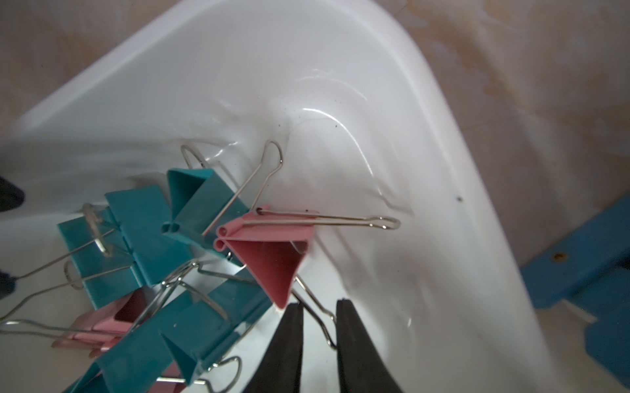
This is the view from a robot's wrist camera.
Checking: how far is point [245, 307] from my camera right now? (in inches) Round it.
approximately 4 inches
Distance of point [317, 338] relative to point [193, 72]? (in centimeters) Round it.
approximately 14 centimeters
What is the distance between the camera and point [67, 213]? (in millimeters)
approximately 128 millimeters
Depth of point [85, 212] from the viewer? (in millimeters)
approximately 124 millimeters
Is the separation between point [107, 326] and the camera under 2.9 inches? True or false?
false
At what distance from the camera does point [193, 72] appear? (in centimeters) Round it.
approximately 8 centimeters
